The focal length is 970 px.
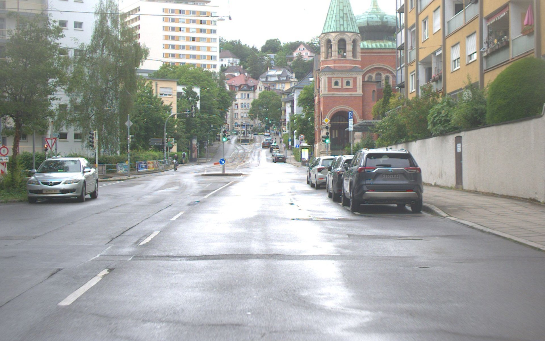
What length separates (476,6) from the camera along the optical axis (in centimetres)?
4968

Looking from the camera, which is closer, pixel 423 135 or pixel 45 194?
pixel 45 194

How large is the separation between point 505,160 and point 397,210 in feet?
17.4

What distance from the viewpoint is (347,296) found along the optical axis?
419 inches

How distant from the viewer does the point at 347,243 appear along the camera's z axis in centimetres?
1663

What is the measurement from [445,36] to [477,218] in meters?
35.9

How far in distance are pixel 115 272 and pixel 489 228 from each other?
9802 mm

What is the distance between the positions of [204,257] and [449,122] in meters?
24.9

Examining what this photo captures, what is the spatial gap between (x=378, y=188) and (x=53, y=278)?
45.1ft

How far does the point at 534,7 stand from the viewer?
1596 inches

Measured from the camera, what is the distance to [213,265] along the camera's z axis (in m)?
13.5

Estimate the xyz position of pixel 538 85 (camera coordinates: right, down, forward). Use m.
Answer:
(8.38, -2.53, 30.51)

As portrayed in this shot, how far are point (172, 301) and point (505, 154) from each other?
21.3 metres

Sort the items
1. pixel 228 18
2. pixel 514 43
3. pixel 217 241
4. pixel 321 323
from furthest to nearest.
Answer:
pixel 228 18 → pixel 514 43 → pixel 217 241 → pixel 321 323

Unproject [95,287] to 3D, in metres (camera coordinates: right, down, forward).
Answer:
(-2.04, 1.39, 11.33)

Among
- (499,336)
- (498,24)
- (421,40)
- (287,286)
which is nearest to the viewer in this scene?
(499,336)

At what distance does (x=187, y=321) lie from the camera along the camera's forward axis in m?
9.25

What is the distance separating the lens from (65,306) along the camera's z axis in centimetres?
989

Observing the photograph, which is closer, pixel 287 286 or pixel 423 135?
pixel 287 286

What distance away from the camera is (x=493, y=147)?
31293 millimetres

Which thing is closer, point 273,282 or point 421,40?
point 273,282

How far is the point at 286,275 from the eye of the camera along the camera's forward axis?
40.6 feet

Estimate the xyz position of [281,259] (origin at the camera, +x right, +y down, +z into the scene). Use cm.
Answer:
(16, 134, 1427)
